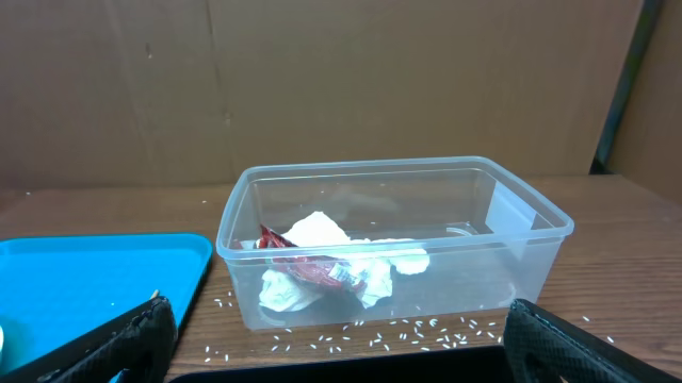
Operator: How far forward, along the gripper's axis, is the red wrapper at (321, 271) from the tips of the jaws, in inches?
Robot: Roughly 6.6 in.
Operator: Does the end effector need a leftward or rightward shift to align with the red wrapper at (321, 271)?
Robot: Left.
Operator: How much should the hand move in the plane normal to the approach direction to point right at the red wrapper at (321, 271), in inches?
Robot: Left by 0.6 in, down by 4.5 in.
